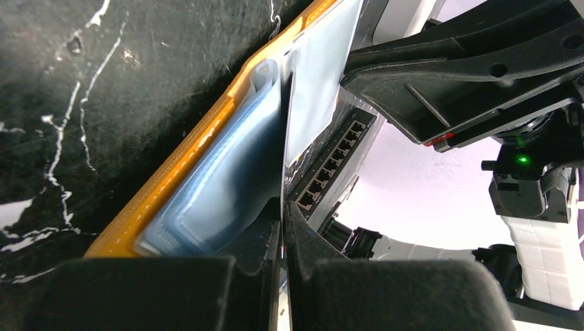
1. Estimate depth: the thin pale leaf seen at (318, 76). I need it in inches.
I'd say 6 inches.
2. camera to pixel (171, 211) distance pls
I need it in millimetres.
Looks like 78 millimetres.
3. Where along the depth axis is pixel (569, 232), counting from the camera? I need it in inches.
About 11 inches from the camera.
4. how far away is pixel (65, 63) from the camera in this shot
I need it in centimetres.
5 centimetres or so.
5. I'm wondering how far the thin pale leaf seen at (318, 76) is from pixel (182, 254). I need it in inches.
4 inches or so.
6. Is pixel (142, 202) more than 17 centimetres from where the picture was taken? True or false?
false
